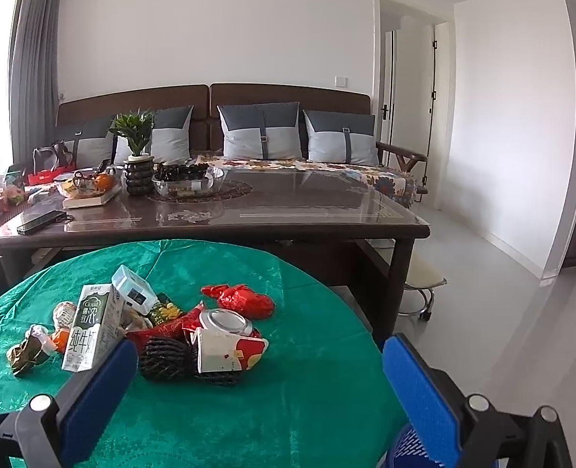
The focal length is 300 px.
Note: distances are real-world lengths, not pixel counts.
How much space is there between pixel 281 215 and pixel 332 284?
523mm

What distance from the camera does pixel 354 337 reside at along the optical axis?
39.8cm

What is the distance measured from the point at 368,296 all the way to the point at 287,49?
2.001 m

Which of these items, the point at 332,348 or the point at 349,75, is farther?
the point at 349,75

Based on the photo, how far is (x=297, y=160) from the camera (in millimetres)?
2107

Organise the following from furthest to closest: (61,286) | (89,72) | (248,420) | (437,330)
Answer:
(89,72)
(437,330)
(61,286)
(248,420)

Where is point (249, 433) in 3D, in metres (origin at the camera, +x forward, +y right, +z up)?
(0.244, -0.034, -0.196)

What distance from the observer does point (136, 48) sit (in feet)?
5.907

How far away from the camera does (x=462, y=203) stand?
250.7cm

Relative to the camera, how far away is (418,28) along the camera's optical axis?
2.541 metres

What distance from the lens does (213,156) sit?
2.039m

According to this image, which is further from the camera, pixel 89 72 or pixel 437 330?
pixel 89 72

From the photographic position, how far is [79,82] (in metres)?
1.774

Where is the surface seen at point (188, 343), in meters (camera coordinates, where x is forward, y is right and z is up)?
(0.329, -0.119, -0.133)

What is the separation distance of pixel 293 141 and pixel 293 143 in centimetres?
1.5

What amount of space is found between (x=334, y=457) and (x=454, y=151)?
303.0 cm

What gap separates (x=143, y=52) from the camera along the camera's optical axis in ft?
5.994

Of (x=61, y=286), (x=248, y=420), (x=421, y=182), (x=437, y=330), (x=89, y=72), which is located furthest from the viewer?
(x=421, y=182)

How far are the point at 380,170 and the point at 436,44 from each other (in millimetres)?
1852

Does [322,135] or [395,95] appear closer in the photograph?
[322,135]

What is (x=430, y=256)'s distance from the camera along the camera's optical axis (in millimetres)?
1768

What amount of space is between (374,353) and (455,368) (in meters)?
0.803

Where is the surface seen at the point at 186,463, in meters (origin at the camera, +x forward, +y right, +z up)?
(0.199, -0.088, -0.209)
